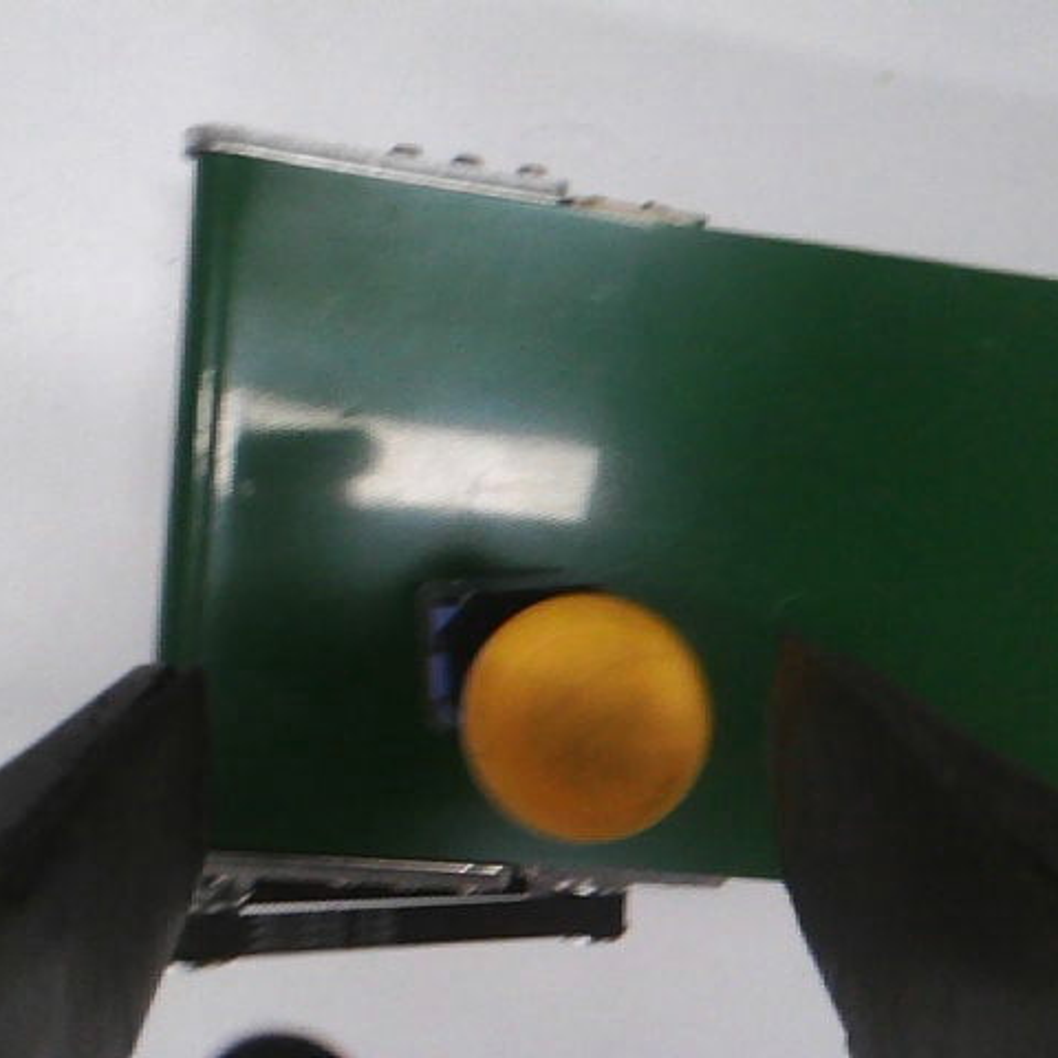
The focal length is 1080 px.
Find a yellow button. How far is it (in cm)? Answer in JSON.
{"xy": [585, 726], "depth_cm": 15.7}
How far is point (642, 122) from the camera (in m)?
0.309
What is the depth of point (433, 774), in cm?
23.7
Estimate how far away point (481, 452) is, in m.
0.238
